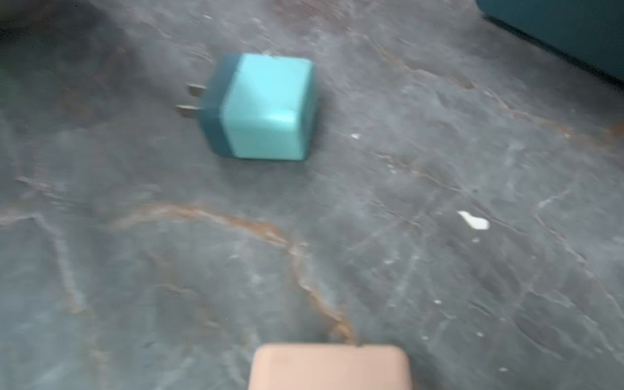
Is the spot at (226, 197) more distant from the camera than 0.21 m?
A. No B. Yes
A
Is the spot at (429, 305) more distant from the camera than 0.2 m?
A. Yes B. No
B
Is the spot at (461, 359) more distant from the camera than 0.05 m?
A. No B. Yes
B
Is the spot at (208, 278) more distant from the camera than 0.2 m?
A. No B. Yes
A
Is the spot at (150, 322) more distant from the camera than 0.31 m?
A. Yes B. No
B
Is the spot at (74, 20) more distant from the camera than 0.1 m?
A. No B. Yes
B
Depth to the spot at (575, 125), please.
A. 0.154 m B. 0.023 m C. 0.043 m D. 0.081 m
A
